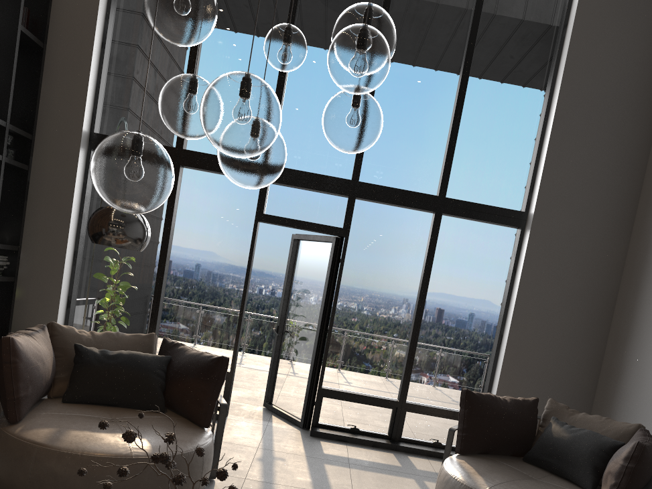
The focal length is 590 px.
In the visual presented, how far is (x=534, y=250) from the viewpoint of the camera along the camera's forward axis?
5.62 meters

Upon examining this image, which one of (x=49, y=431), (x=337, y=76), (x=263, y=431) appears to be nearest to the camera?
(x=337, y=76)

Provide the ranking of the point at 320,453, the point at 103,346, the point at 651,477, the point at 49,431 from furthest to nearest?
1. the point at 320,453
2. the point at 103,346
3. the point at 651,477
4. the point at 49,431

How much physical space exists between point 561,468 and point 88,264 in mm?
4674

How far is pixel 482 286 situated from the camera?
587cm

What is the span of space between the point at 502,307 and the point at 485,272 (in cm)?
39

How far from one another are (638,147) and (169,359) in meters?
4.66

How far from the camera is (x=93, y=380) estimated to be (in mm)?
3866

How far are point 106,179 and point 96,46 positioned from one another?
4.64 metres

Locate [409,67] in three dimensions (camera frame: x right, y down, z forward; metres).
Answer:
(0.80, -1.68, 6.01)

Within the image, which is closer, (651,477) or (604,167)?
(651,477)

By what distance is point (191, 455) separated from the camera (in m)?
3.40

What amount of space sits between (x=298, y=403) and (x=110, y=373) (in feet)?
8.15

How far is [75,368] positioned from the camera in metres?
3.90

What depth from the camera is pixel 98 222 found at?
3.06 metres

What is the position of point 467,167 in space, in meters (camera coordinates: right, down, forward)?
(1.39, -0.74, 5.95)

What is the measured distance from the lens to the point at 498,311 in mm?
5855

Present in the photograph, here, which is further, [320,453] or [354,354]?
[354,354]

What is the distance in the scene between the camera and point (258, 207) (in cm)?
581

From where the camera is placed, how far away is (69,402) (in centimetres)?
380

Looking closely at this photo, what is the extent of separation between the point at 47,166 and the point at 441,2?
13.2 ft

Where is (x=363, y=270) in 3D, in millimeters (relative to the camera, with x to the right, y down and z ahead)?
(374, 266, 5880)

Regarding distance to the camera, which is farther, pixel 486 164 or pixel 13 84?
pixel 486 164
